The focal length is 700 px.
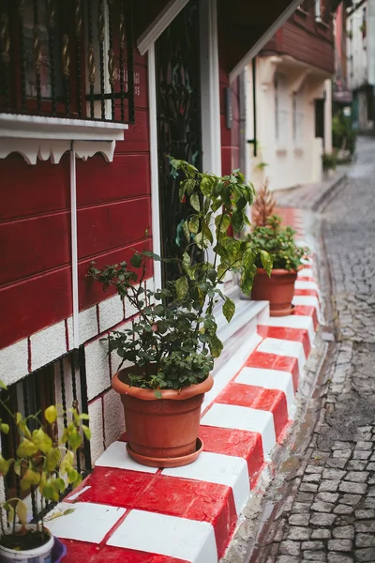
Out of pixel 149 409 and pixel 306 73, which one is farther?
pixel 306 73

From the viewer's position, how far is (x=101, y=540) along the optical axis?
3037 millimetres

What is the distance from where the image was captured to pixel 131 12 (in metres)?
3.79

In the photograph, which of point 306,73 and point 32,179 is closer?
point 32,179

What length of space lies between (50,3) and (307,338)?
3.95m

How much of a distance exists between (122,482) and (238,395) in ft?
4.55

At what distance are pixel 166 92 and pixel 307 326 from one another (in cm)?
251

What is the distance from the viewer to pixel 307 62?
17.6m

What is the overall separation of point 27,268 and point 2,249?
23 centimetres

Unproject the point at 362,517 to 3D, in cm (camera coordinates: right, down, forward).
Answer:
(89, 119, 352)

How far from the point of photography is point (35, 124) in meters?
2.84

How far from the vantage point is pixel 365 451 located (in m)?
4.27

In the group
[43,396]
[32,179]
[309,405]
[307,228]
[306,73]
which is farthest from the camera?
[306,73]

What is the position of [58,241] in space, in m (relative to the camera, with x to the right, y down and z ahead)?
(-0.62, -0.19, 3.35)

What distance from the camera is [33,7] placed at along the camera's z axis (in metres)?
3.04

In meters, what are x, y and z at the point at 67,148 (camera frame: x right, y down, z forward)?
(-0.57, -0.63, 3.29)

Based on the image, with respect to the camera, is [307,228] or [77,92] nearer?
[77,92]

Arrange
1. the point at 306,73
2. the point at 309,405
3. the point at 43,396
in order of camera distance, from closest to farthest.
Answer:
1. the point at 43,396
2. the point at 309,405
3. the point at 306,73

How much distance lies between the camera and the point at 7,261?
9.60 ft

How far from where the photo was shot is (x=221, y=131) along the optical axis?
590cm

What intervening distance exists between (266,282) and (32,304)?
11.8ft

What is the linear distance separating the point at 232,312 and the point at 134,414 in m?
0.75

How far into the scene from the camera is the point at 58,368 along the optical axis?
142 inches
